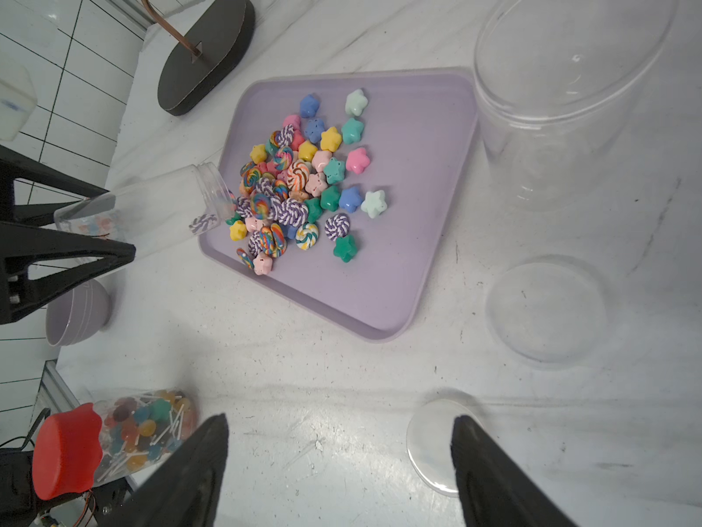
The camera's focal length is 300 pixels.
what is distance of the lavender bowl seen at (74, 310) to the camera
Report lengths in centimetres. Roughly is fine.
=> 43 cm.
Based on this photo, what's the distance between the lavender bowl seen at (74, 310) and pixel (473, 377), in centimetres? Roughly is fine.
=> 56 cm.
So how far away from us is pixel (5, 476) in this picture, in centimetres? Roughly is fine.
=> 34 cm.
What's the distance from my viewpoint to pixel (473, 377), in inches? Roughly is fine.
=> 9 in.
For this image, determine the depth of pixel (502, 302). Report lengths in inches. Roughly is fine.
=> 9 in.
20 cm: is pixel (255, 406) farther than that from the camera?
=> Yes.
